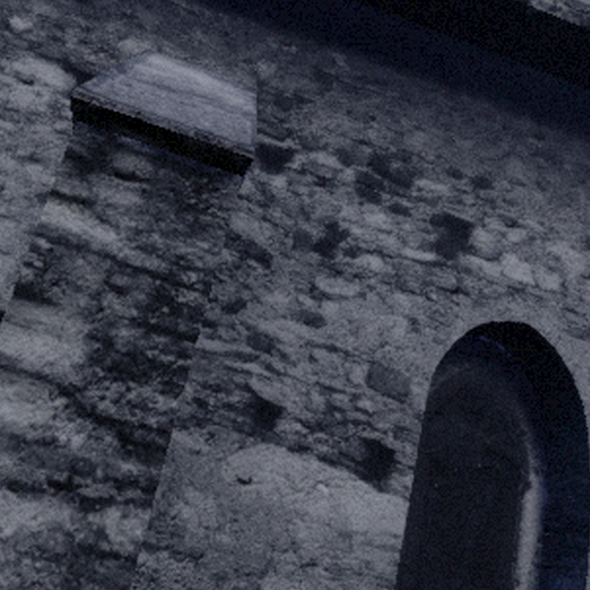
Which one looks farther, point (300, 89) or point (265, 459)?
point (300, 89)

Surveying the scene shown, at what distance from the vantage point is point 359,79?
4.14m

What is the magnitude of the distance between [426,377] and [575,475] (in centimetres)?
111

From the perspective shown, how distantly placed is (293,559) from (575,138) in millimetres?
3321

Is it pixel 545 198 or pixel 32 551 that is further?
pixel 545 198

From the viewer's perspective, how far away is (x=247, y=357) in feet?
11.0

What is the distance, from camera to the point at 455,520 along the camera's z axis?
3.85 m

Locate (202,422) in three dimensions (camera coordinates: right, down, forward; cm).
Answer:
(-49, 66, 319)

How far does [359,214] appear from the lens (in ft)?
12.6

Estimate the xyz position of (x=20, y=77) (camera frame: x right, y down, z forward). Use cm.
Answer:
(-157, -124, 346)

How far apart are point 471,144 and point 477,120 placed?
0.19 metres

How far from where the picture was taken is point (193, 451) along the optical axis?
10.3 feet

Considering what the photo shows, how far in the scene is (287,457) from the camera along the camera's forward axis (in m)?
3.27

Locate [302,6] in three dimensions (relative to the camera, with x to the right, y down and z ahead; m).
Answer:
(0.03, -1.86, 4.19)

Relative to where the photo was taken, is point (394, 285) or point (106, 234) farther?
point (394, 285)

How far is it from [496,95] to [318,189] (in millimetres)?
1511

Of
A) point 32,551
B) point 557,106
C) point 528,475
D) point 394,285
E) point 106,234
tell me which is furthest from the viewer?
point 557,106

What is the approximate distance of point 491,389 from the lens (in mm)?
4176

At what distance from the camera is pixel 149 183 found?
2239mm

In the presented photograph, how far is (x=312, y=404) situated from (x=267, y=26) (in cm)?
240

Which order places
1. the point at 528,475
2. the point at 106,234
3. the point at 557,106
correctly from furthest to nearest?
the point at 557,106, the point at 528,475, the point at 106,234

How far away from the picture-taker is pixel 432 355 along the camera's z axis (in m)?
3.70

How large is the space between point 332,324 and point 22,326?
196cm
